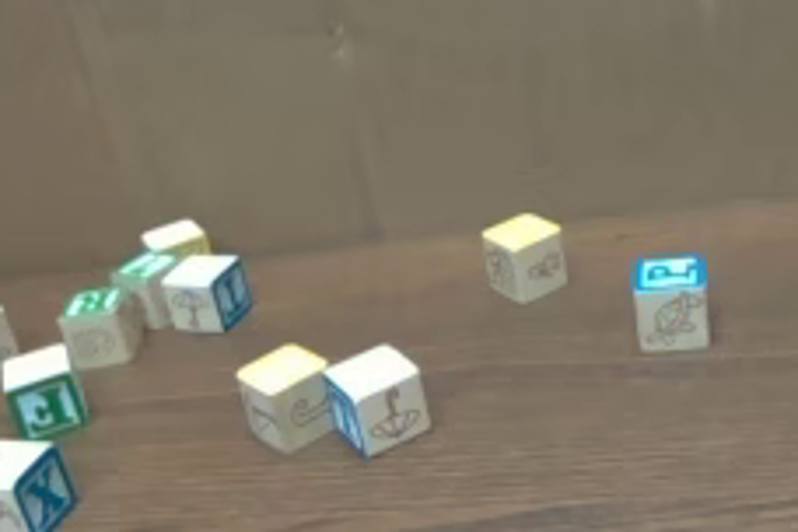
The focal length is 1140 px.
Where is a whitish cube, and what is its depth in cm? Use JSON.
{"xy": [379, 414], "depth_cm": 45.3}
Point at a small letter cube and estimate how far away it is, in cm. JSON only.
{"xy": [670, 274], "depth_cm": 48.3}
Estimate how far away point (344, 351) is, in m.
0.541
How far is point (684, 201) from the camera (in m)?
0.626
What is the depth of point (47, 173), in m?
0.682
